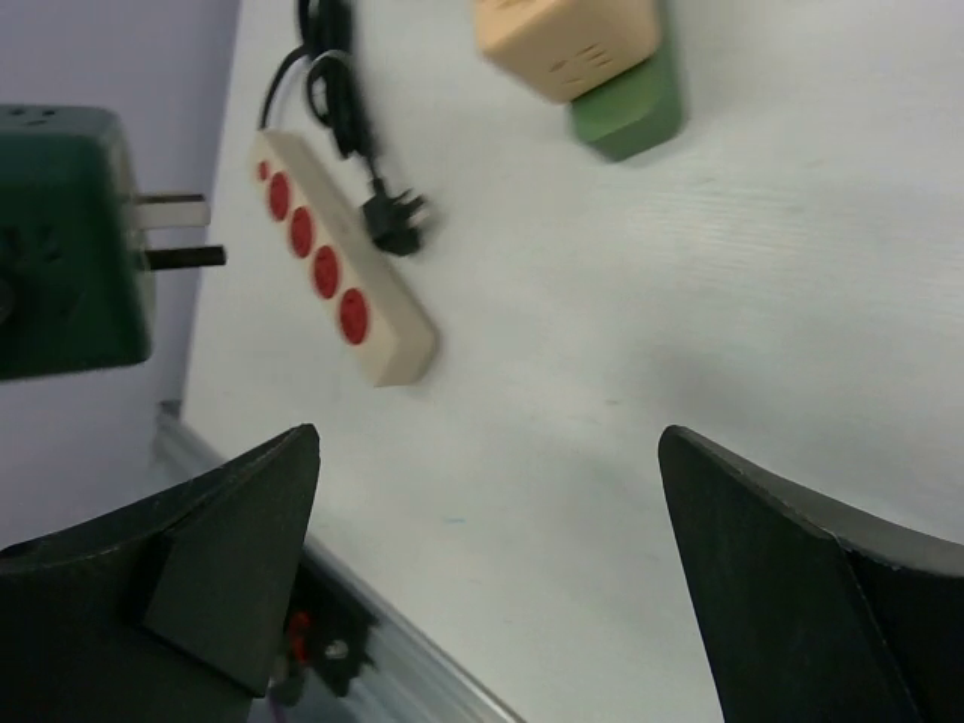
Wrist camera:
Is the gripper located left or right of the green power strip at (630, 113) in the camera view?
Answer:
left
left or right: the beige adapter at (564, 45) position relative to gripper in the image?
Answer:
right
